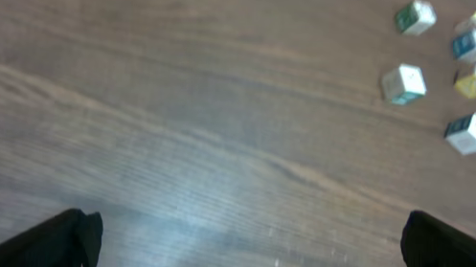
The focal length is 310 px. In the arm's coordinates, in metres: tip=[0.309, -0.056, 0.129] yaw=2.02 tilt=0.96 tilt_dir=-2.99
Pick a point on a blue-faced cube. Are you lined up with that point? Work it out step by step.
Blue-faced cube: at (469, 132)
Where the gripper would land if lowered straight down: (160, 248)
Error right in the picture ≈ 0.318 m
Error up in the picture ≈ 0.123 m
Picture right, in the arm's axes = (cos(yaw), sin(yaw)) = (cos(2.02), sin(2.02)) = (-0.434, 0.901)
Picture up, in the arm's axes = (-sin(yaw), cos(yaw)) = (-0.901, -0.434)
Move = error right × picture right + error up × picture up = 0.318 × (-0.434, 0.901) + 0.123 × (-0.901, -0.434) = (-0.249, 0.233) m
Goal = tip + move = (0.309, -0.056) + (-0.249, 0.233) = (0.060, 0.177) m
Length of the move = √((-0.249)² + 0.233²) = 0.341 m
Lined up (within 0.02 m)? 0.341 ≥ 0.02, so no
